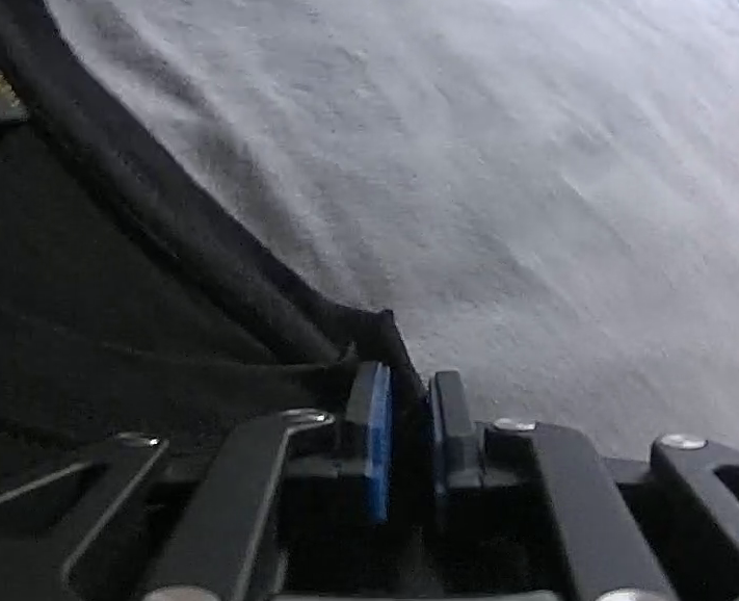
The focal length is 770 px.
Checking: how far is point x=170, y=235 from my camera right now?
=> It's roughly 15.0 centimeters from the lens.
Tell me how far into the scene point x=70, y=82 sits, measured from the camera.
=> Roughly 15.3 centimeters from the viewpoint.
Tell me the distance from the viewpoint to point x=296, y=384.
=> Roughly 14.4 centimeters.
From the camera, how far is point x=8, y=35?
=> Point x=8, y=35 sits about 14.8 centimeters away.
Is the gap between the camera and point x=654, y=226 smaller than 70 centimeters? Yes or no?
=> yes
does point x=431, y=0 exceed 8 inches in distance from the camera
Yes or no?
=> yes
